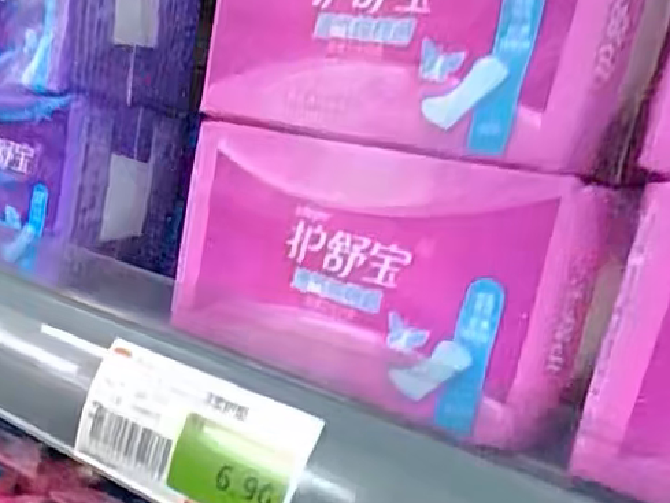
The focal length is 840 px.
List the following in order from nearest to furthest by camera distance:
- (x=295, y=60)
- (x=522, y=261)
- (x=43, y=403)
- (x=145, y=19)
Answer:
(x=522, y=261)
(x=295, y=60)
(x=43, y=403)
(x=145, y=19)

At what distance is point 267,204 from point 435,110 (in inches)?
2.10

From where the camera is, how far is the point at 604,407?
0.623 ft

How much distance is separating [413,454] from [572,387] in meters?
0.04

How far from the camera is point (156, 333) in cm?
26.0

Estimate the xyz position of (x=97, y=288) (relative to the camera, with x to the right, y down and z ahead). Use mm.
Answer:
(-80, 12, 274)

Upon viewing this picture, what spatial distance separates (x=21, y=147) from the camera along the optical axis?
295 millimetres

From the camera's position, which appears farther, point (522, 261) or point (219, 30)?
point (219, 30)

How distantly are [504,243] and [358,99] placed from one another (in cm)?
5.4

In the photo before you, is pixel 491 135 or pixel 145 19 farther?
pixel 145 19

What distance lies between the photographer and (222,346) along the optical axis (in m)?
0.25

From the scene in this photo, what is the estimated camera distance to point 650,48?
0.20 meters

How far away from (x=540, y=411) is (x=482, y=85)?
0.08 m

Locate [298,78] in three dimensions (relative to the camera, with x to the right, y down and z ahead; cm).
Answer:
(-1.1, -4.6, 23.3)

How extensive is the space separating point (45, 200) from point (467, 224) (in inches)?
6.14

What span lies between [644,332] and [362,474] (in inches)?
2.95

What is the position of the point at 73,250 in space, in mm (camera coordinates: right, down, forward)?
(-90, -1, 280)

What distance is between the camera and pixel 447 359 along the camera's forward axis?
20.9cm

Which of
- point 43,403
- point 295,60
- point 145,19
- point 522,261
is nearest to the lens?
point 522,261

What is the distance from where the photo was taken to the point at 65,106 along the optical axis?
27.8cm

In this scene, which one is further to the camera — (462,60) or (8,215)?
(8,215)

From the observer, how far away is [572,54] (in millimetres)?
193

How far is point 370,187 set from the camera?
0.729ft
